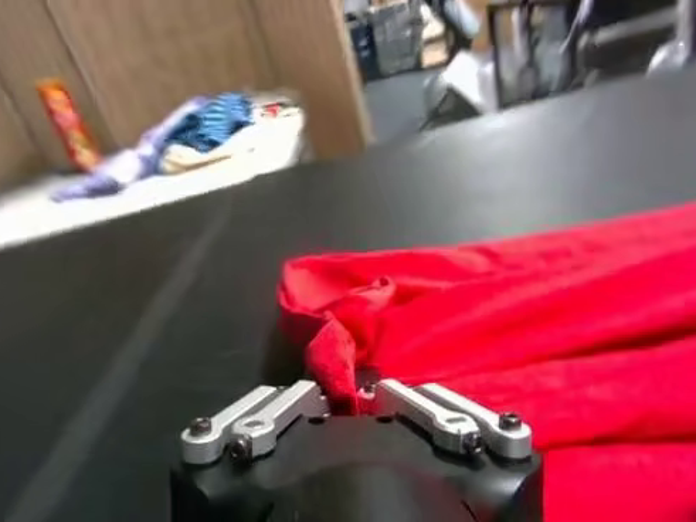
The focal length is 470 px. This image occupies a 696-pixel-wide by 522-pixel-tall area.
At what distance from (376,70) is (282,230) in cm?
625.7

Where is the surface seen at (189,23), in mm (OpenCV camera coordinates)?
(-424, -632, 1213)

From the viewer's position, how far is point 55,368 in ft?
1.020

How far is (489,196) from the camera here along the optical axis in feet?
1.235

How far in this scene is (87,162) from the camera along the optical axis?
1.129 metres

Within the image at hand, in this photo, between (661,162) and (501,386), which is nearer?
(501,386)

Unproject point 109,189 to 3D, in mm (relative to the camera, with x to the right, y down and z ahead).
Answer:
(-399, -120, 755)

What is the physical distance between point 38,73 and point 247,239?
54.45 inches

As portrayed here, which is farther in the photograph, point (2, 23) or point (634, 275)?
point (2, 23)

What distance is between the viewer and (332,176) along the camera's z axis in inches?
20.53

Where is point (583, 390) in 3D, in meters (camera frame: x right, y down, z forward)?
(0.105, 0.058, 0.213)

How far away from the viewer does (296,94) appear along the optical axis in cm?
108.2

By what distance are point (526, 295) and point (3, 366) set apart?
36.4 centimetres

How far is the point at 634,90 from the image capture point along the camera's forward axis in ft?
1.632

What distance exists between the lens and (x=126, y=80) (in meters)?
1.232

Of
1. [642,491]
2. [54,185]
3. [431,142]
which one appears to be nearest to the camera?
[642,491]

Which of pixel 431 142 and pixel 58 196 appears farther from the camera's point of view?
pixel 58 196

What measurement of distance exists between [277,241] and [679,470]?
30.8 cm

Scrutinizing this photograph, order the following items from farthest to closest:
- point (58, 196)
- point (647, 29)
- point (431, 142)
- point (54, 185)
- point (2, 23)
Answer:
point (647, 29) → point (2, 23) → point (54, 185) → point (58, 196) → point (431, 142)

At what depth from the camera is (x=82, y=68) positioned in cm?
118.2

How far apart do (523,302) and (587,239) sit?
0.061 metres

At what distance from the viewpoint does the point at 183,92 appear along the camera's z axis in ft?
4.214

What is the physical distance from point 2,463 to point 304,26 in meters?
0.976
